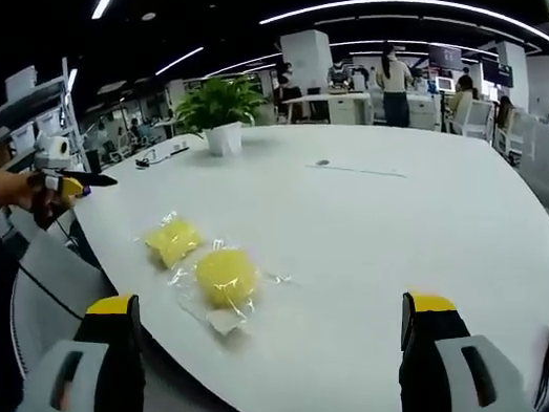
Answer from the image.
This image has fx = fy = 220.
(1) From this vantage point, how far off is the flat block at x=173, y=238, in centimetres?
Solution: 35.2 cm
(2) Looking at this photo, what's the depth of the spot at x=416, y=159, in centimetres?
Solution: 56.5 cm
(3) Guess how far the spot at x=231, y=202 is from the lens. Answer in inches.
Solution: 20.2 in
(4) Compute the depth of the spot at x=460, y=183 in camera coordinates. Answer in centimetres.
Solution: 40.6 cm
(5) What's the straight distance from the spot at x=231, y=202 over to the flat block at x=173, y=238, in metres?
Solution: 0.188 m
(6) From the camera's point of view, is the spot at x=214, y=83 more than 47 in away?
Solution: no
